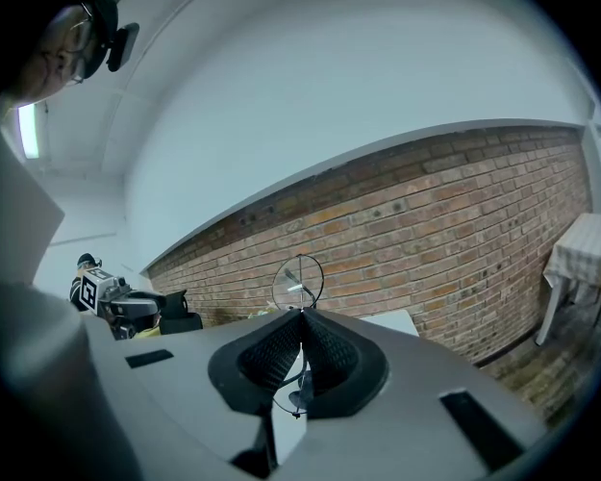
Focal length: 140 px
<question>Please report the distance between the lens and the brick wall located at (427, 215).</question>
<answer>46.4 cm</answer>
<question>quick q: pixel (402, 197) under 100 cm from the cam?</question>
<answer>yes</answer>
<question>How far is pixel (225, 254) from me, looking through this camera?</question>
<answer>86.1 cm</answer>
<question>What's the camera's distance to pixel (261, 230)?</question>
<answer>73.7 cm</answer>
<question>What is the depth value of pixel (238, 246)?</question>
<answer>80.9 cm</answer>
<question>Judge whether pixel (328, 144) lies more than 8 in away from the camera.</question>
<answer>yes</answer>
